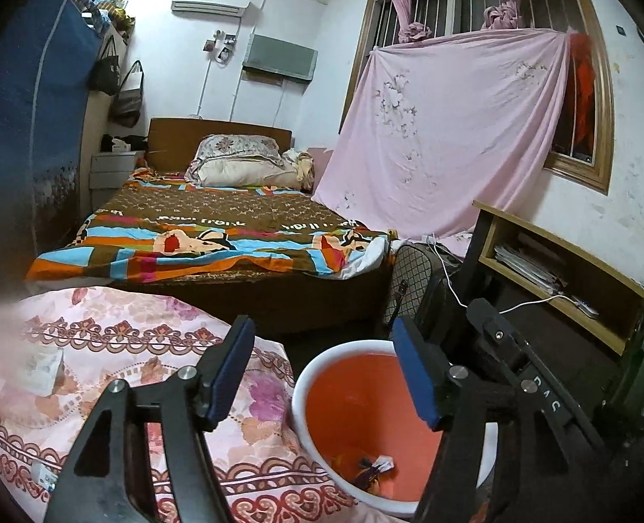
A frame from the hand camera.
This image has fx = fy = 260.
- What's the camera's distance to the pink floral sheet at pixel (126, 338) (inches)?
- About 8.2 inches.
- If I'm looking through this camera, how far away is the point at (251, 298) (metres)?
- About 0.670 metres.
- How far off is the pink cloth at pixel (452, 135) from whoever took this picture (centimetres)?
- About 99.2 centimetres.
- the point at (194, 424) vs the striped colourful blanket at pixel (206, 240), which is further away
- The striped colourful blanket at pixel (206, 240).
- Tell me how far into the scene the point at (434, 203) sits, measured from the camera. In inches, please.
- About 43.7 inches.
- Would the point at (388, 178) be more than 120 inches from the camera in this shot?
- No.
